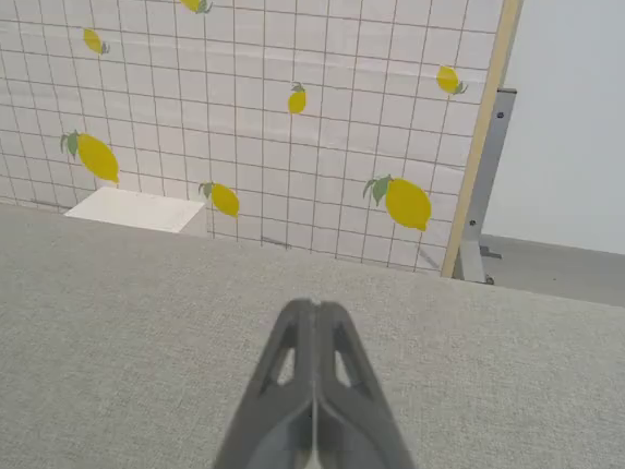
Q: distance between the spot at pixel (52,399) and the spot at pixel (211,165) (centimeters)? Roughly 72.5 centimeters in a straight line.
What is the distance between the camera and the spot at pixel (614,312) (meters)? I'd estimate 0.419 meters.
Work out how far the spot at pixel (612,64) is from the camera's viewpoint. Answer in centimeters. The spot at pixel (612,64) sits about 93.8 centimeters away.
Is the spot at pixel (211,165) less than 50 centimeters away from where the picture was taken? Nope
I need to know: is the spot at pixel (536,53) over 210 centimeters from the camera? Nope
